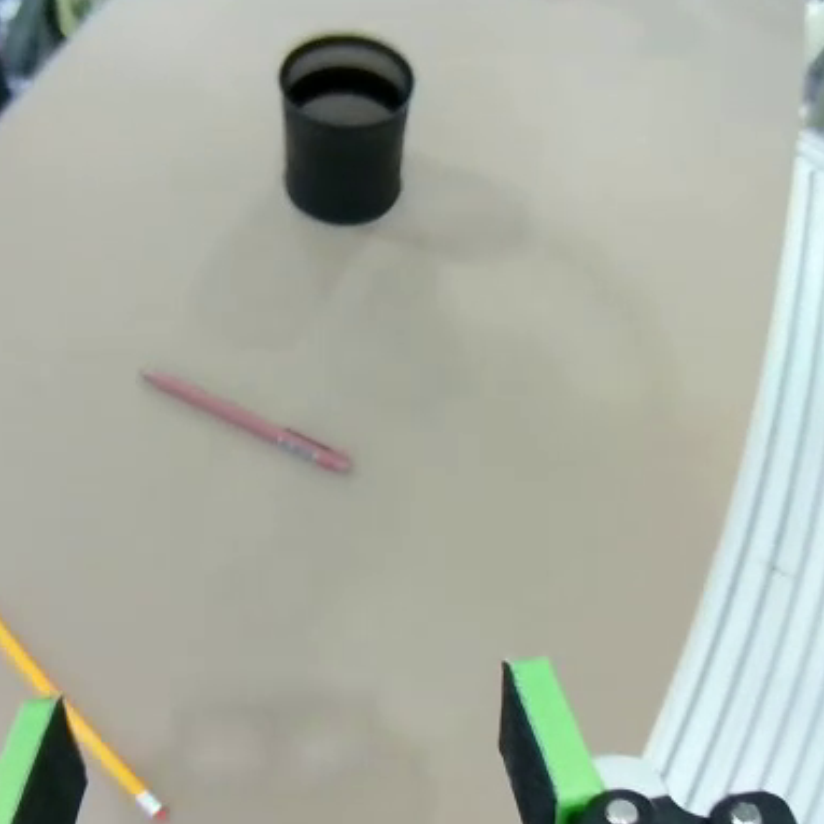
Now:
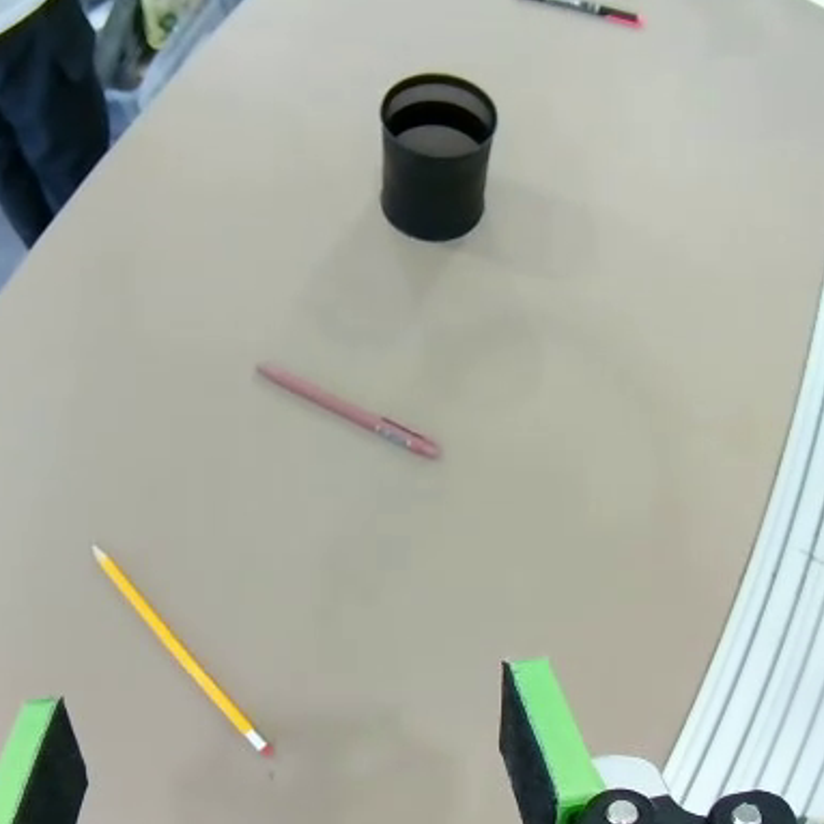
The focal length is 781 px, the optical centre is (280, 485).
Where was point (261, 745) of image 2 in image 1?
[156, 807]
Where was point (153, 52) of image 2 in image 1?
[64, 40]
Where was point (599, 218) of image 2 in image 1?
[532, 197]
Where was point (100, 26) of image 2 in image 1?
[9, 15]
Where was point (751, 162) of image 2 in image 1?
[702, 136]
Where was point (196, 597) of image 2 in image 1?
[76, 639]
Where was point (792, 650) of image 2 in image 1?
[752, 669]
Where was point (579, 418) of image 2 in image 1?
[513, 424]
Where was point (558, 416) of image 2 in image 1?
[488, 422]
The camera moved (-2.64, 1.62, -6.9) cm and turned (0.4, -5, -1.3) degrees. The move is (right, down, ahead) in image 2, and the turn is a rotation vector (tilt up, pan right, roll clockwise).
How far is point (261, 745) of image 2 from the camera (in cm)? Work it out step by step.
In image 1: (156, 807)
Lens distortion: too large to triangulate
Depth by eye ≈ 47.4 cm
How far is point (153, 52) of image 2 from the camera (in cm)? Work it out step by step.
In image 1: (64, 40)
Lens distortion: too large to triangulate
Depth by eye ≈ 178.3 cm
